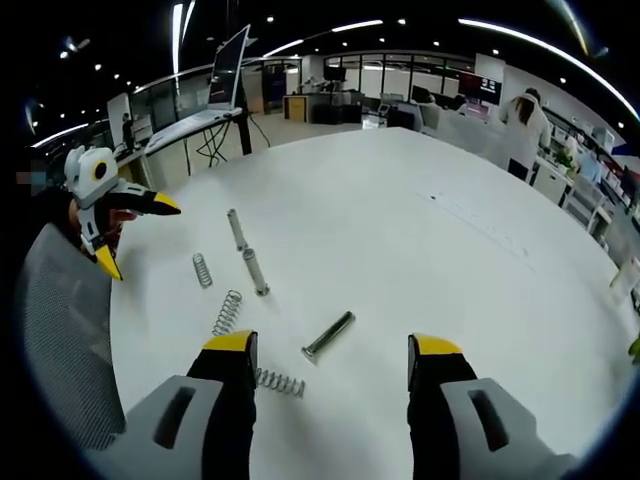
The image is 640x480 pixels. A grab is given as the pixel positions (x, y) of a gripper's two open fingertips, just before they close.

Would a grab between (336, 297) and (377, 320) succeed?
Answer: No

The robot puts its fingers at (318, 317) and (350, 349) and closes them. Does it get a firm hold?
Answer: Yes

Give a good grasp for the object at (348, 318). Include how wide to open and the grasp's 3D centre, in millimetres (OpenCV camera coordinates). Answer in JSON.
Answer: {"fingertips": [[319, 324], [343, 346]], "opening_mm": 33, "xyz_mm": [3, 84, 182]}

